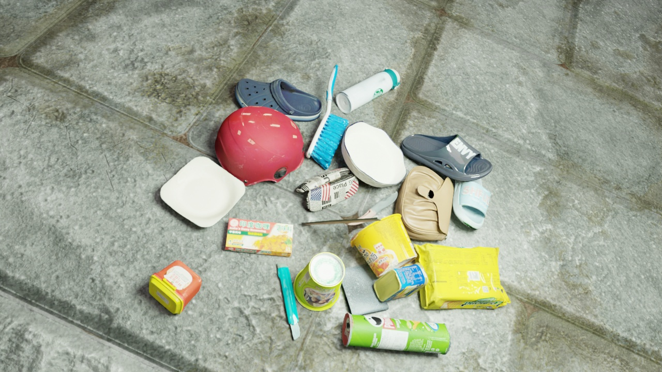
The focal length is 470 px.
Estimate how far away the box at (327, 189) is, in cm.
124.3
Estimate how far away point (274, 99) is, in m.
1.283
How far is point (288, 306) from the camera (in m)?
1.074
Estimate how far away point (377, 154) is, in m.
1.270
